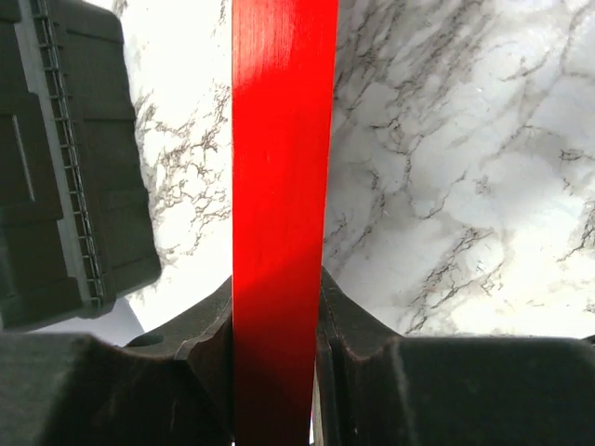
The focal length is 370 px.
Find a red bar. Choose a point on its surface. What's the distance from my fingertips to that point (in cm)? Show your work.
Where the fingertips would meet: pixel (284, 273), depth: about 14.9 cm
Red bar: pixel (284, 37), depth: about 7.4 cm
Ahead = object depth - fingertip depth = 7.4 - 14.9 = -7.5 cm
Right of the fingertips: about 0.3 cm
Down from the fingertips: about -5.8 cm
Total distance = sqrt(ahead^2 + right^2 + down^2) = sqrt((-7.5)^2 + 0.3^2 + (-5.8)^2) = 9.5 cm
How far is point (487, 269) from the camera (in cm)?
31.0
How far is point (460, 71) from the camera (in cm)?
28.9
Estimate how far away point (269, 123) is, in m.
0.078
